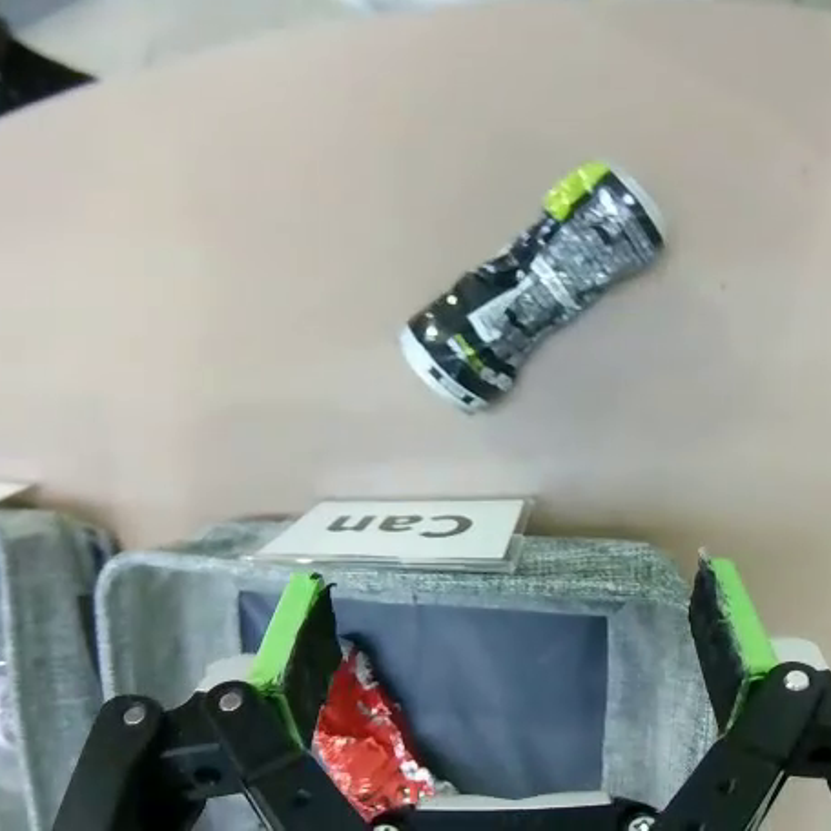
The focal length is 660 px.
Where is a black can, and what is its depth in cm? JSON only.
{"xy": [531, 285], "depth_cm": 29.1}
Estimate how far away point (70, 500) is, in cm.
38.2
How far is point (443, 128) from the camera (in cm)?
35.3
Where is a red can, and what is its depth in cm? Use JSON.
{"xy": [354, 740], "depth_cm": 29.9}
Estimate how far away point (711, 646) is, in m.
0.12
